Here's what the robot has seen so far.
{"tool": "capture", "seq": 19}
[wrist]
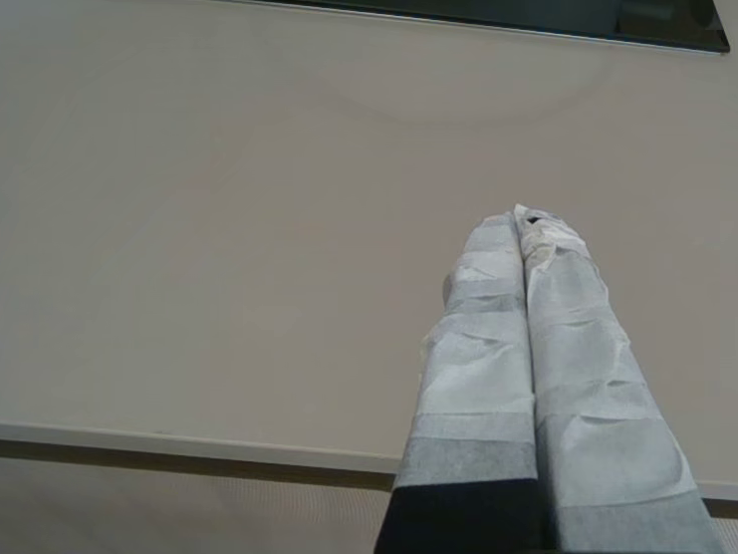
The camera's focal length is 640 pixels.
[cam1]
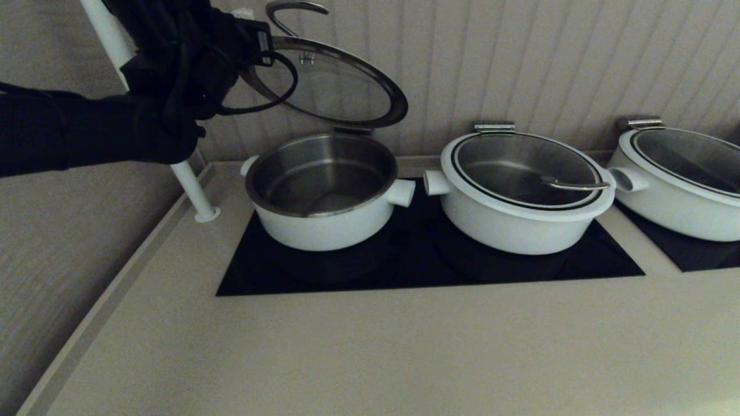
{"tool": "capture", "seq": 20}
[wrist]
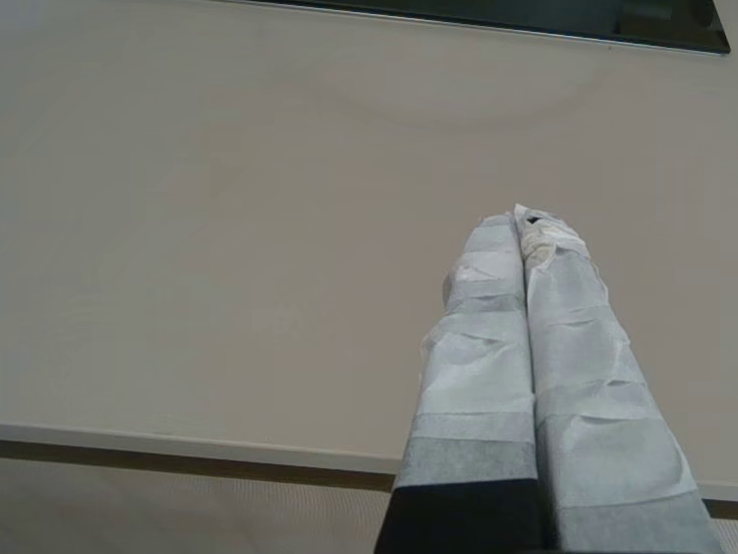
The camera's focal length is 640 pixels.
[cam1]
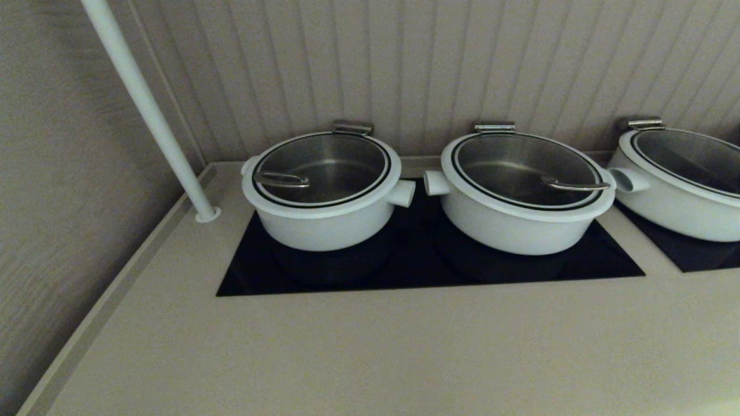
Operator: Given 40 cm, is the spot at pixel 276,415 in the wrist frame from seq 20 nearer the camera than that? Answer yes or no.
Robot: Yes.
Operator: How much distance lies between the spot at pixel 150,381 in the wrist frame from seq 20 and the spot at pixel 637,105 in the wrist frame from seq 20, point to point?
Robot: The distance from the spot at pixel 150,381 in the wrist frame from seq 20 to the spot at pixel 637,105 in the wrist frame from seq 20 is 28.3 cm.
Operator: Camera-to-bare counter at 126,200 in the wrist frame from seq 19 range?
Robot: The bare counter at 126,200 in the wrist frame from seq 19 appears at a camera distance of 31.7 cm.
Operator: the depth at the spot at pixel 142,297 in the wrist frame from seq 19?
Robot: The spot at pixel 142,297 in the wrist frame from seq 19 appears at a camera distance of 28.5 cm.
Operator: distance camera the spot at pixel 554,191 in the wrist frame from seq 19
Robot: The camera's distance to the spot at pixel 554,191 in the wrist frame from seq 19 comes out to 30.9 cm.
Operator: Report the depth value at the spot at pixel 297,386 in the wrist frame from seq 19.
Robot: The scene depth at the spot at pixel 297,386 in the wrist frame from seq 19 is 25.7 cm.
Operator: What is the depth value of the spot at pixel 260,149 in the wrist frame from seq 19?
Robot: The picture puts the spot at pixel 260,149 in the wrist frame from seq 19 at a depth of 33.3 cm.
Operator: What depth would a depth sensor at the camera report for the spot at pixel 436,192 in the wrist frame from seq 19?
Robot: The estimated depth of the spot at pixel 436,192 in the wrist frame from seq 19 from the camera is 31.2 cm.
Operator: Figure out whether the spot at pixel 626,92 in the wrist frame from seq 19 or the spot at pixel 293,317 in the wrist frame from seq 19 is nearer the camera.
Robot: When the spot at pixel 293,317 in the wrist frame from seq 19 and the spot at pixel 626,92 in the wrist frame from seq 19 are compared by distance to the camera, the closer is the spot at pixel 293,317 in the wrist frame from seq 19.
